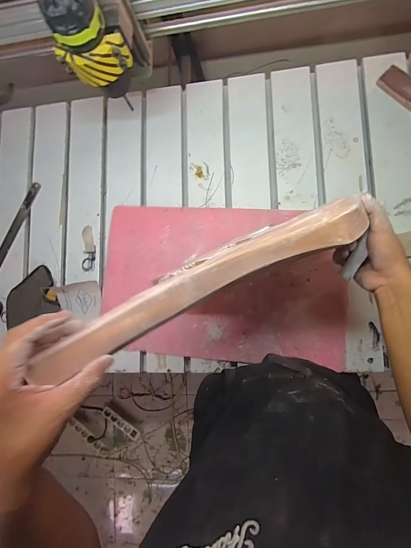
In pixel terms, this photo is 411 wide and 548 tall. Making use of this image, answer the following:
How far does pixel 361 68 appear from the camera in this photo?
2.051ft

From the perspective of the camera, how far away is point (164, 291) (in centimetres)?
32.4

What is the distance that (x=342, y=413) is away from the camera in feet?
1.149

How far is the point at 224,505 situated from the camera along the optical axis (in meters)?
0.235

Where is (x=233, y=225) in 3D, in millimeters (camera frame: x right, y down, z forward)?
(64, -108, 622)

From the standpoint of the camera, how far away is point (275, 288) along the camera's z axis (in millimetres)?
590

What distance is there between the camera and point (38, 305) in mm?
646

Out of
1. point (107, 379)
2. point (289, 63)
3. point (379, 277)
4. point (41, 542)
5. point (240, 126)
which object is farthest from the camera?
point (107, 379)

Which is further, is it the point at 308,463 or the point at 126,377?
the point at 126,377

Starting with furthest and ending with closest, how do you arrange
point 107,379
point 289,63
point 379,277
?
point 107,379, point 289,63, point 379,277

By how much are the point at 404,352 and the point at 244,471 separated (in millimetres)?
254

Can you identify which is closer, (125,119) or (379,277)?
(379,277)

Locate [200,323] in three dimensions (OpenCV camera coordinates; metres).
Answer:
(-0.010, 0.109, 0.611)

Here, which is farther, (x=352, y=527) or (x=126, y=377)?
(x=126, y=377)

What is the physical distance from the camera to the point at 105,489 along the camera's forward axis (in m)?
1.389

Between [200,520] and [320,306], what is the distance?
0.442 meters

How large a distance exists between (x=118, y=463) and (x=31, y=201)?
1314 millimetres

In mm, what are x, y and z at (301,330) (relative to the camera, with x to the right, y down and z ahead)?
(203, 119, 573)

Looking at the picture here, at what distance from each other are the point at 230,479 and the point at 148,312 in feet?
0.599

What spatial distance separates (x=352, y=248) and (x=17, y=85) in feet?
3.628

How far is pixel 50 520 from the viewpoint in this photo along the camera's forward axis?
0.941 feet

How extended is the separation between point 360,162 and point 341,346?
396mm

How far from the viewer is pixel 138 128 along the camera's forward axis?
71.4 centimetres
